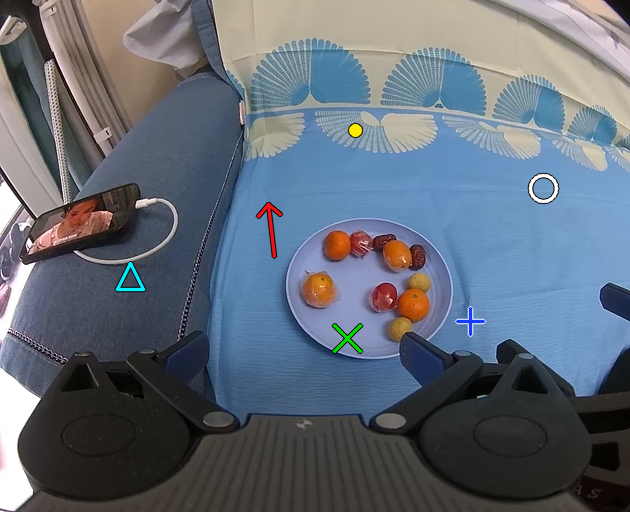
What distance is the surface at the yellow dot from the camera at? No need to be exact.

588mm.

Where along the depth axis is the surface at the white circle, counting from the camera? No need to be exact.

434mm.

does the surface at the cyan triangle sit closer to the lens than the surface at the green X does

Yes.

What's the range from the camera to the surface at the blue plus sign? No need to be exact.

310mm.

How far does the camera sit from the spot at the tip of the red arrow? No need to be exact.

477mm.

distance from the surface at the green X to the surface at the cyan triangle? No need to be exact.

238mm.

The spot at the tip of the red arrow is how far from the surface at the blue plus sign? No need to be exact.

353mm.

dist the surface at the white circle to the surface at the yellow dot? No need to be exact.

429mm.

